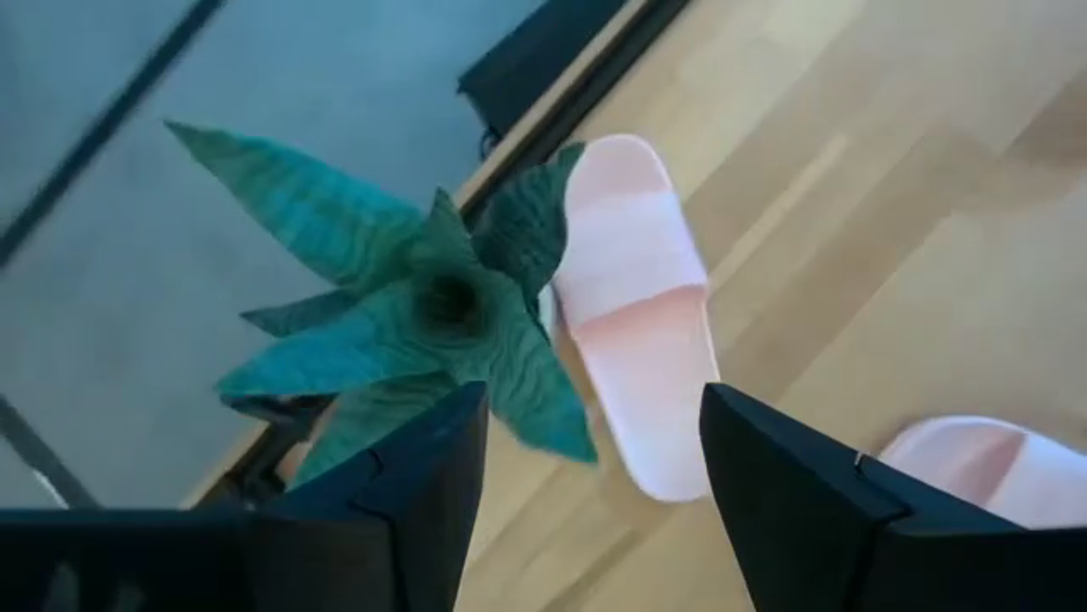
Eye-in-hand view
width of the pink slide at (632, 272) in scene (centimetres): 9.1
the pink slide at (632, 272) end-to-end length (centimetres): 25.0
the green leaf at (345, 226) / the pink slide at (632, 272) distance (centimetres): 17.6
